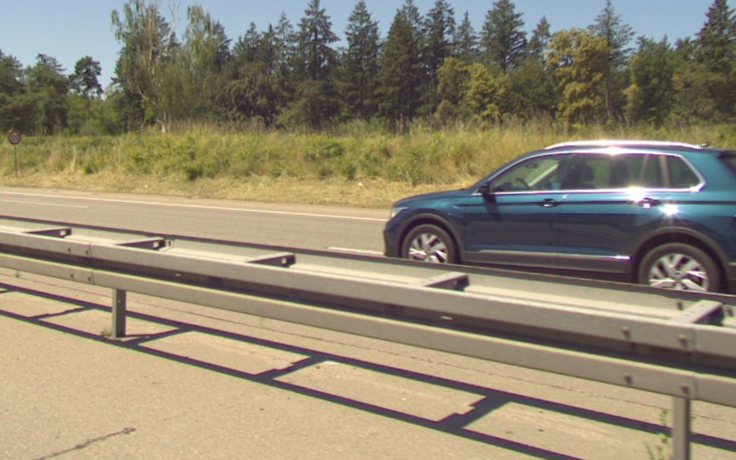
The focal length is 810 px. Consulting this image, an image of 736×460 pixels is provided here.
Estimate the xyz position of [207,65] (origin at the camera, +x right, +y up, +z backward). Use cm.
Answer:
(-1394, 1379, -6790)

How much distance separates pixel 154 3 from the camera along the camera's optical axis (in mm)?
66774

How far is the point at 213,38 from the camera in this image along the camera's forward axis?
69612mm

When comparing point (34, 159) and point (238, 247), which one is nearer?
point (238, 247)

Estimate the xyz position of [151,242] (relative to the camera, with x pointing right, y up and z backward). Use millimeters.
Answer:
(-3653, -224, -13361)

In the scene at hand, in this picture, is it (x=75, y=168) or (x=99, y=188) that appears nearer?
(x=99, y=188)

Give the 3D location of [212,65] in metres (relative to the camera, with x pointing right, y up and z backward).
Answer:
(-13.35, 13.57, -66.82)

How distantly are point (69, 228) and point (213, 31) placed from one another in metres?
56.6

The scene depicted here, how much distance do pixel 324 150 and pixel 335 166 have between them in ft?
4.52

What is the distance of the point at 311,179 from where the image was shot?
31.2 m

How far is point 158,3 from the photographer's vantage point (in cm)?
6694

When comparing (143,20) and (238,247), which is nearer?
(238,247)

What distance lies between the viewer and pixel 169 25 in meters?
68.4

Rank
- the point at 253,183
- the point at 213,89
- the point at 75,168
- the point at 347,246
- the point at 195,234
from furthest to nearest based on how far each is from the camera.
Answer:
the point at 213,89, the point at 75,168, the point at 253,183, the point at 195,234, the point at 347,246

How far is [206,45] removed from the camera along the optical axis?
65.9 m

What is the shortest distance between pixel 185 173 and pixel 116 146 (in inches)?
334

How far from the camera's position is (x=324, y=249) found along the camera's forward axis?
13059 mm

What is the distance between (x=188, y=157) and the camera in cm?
3640

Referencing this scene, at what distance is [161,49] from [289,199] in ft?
154

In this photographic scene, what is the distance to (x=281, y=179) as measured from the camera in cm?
3192

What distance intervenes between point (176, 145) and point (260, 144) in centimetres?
518

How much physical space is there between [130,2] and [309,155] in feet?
145

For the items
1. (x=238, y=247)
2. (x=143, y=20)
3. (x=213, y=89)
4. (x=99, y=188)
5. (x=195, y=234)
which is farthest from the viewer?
(x=213, y=89)
